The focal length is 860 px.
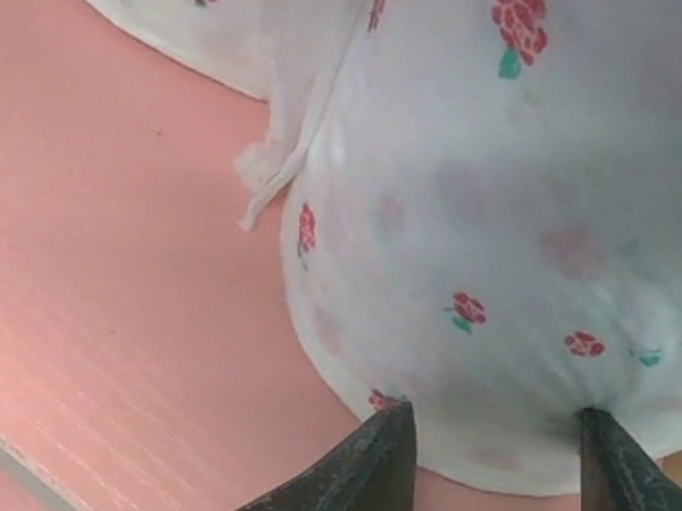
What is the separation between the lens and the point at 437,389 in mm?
144

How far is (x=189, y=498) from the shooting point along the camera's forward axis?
154 millimetres

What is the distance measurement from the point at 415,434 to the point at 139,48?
103 millimetres

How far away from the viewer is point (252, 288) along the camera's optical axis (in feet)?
0.577

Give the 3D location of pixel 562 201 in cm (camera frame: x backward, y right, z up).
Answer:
(-10.6, 2.8, 0.7)

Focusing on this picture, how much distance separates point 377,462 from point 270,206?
0.273ft

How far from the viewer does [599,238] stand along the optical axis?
0.106 metres

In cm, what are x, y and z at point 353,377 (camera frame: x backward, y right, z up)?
(-16.0, 0.3, -2.3)

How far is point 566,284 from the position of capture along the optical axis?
0.114 meters

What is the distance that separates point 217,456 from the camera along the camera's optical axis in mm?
158

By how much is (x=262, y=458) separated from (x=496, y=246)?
67 millimetres

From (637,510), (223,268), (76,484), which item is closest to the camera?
(637,510)

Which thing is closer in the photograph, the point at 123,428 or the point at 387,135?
the point at 387,135

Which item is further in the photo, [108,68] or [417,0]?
[108,68]

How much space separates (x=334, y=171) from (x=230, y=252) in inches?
1.67

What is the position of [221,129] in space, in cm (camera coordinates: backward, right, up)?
(-19.3, -2.4, 2.6)

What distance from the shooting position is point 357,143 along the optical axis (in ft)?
0.438

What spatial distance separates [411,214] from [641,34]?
0.155ft

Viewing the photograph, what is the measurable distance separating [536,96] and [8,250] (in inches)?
4.18

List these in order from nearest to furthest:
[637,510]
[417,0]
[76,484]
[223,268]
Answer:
[637,510] → [417,0] → [76,484] → [223,268]

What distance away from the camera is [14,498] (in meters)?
0.305

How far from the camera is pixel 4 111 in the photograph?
7.18 inches

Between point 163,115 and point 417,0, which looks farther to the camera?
point 163,115
